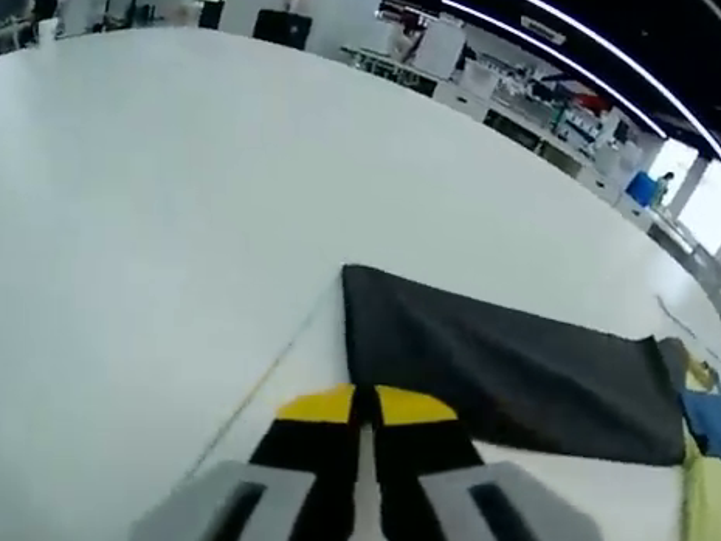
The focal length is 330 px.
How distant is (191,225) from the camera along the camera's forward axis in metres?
0.17

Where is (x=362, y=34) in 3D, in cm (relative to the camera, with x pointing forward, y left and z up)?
(199.2, -1.0, 176.0)

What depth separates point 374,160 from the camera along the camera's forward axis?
0.33 meters

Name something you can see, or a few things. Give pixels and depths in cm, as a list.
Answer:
- garment (510, 368): 16.6 cm

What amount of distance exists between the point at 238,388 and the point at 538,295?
0.23 m

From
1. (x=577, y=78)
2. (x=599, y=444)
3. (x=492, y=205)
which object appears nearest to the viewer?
(x=599, y=444)

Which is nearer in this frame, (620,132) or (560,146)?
(560,146)

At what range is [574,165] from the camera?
1993mm

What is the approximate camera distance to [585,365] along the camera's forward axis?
18.7cm

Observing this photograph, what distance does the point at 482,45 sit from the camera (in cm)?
484.2

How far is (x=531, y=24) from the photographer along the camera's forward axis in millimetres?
4071

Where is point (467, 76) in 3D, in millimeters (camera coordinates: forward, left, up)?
(1895, -748, 1334)

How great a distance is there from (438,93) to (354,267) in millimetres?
2199

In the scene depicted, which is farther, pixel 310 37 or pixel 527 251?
pixel 310 37

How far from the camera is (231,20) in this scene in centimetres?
189.2

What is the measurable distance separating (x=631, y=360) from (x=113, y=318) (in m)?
0.37

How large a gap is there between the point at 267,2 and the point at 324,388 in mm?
2690

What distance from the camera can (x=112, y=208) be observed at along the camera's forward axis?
0.16m
